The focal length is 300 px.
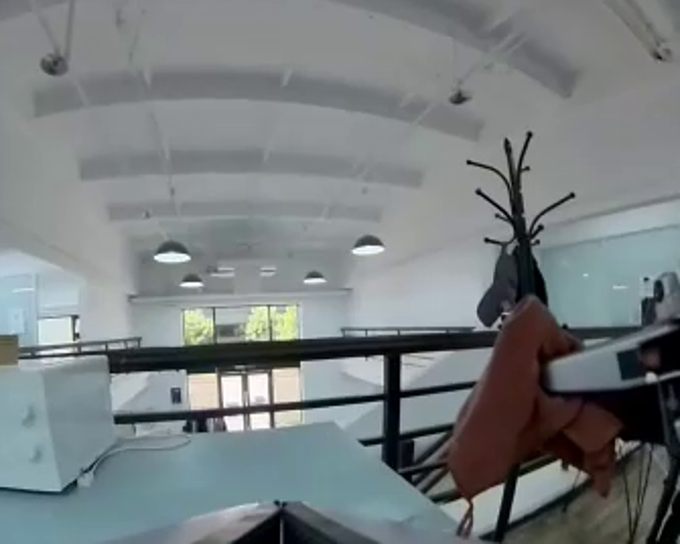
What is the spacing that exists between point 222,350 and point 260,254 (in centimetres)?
605.7

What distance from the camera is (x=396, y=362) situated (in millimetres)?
1156

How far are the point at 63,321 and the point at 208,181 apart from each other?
3617 mm

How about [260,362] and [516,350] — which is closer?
[516,350]

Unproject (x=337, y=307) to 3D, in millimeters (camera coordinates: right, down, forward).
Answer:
(-35, 779, 6826)

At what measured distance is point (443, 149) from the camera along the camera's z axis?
4.791 metres

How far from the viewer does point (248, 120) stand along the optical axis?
3.837 m

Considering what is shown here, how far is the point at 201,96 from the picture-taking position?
3149 mm

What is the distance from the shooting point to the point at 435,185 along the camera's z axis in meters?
5.596

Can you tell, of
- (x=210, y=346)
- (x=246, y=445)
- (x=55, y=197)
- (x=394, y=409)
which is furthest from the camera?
(x=55, y=197)

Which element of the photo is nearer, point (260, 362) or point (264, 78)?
point (260, 362)

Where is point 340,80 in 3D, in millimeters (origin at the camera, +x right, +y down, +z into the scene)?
(62, -2262, 3515)

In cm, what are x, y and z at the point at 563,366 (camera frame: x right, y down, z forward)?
(16.2, 5.8, 19.5)

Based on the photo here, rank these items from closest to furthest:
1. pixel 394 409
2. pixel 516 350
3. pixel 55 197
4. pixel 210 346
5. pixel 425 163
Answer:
1. pixel 516 350
2. pixel 210 346
3. pixel 394 409
4. pixel 55 197
5. pixel 425 163

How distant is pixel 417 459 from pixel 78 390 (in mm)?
3104

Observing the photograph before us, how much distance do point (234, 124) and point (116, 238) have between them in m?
3.387

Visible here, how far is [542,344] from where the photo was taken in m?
0.219

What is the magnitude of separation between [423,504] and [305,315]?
20.706ft

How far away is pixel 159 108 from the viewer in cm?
324.0

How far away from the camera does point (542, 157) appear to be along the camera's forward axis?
14.114 feet

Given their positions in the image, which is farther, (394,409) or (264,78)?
(264,78)

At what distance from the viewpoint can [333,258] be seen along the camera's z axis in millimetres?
7018

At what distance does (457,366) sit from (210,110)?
395.9 cm
